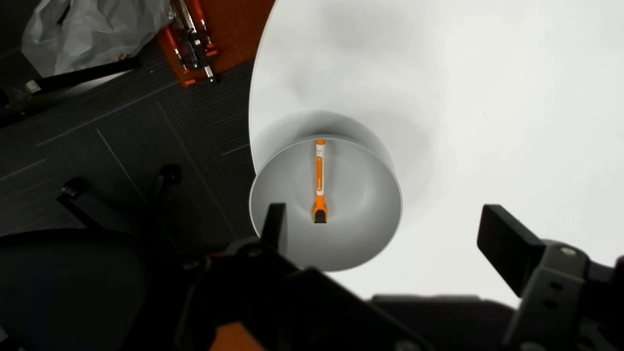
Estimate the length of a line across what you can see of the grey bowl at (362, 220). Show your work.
Actual size ≈ 16.7 cm
Edges: (273, 157), (382, 249)
Size in the image = √((382 - 273)² + (249 - 157)²) = 143 px
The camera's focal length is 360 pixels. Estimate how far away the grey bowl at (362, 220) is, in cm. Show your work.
Distance = focal length · actual size / size in the image = 360 · 16.7 / 143 = 42.0 cm
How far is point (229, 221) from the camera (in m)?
1.345
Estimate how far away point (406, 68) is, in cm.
39.4
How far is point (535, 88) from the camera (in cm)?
39.8
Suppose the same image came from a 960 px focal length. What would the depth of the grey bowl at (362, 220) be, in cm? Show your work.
Distance = focal length · actual size / size in the image = 960 · 16.7 / 143 = 112.1 cm
